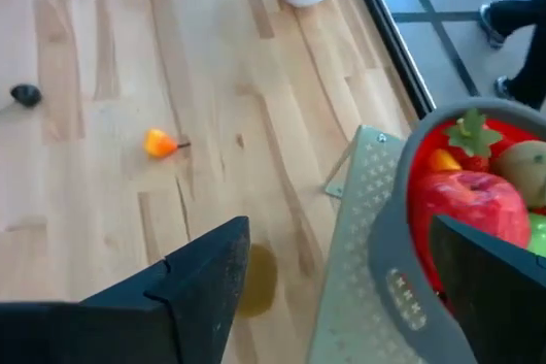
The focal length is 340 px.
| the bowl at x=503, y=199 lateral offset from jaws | right by 96 mm |
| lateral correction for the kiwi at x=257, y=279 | left |
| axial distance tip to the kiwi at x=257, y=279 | 192 mm |
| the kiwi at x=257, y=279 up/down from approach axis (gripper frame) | down by 166 mm |
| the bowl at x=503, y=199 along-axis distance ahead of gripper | 78 mm |
